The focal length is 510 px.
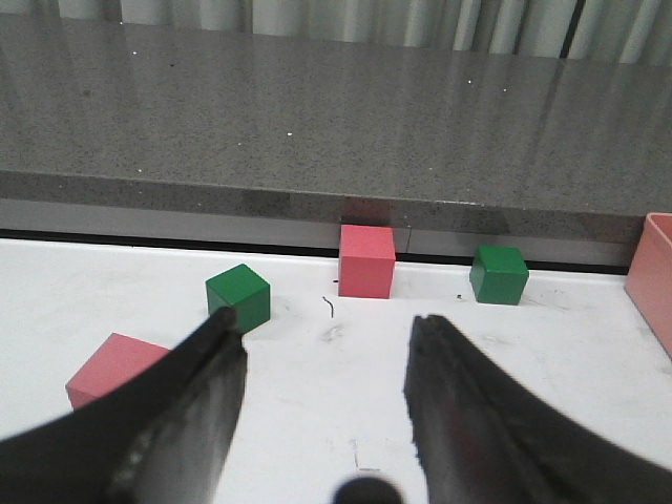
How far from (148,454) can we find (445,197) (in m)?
0.561

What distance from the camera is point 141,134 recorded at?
2.238 feet

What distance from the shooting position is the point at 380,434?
1.483ft

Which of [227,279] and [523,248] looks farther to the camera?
[523,248]

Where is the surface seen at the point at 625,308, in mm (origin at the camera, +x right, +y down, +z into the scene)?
(338, 93, 609)

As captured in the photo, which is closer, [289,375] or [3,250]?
[289,375]

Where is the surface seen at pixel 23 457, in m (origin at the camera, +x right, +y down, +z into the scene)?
(-0.038, 0.028, 0.063)

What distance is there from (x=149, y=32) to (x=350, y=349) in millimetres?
843

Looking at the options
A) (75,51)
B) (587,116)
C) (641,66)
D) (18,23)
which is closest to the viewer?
(587,116)

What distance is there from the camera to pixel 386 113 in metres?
0.802

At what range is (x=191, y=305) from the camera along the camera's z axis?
56.6 cm

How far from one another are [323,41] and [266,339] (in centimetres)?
76.9

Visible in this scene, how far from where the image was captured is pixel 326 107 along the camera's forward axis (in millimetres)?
803

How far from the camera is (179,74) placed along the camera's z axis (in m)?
0.877

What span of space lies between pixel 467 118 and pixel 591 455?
78.7 cm

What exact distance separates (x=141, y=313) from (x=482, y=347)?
1.192 ft

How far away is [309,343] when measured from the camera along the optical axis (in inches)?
20.91

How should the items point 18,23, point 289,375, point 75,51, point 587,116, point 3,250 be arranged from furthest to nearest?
point 18,23, point 75,51, point 587,116, point 3,250, point 289,375

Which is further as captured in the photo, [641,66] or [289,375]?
[641,66]

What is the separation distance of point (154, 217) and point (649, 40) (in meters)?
1.103

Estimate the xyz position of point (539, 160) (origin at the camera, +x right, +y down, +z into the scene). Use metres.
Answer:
(0.275, -0.093, 0.705)

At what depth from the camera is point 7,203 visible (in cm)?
61.5

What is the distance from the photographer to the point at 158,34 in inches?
41.28
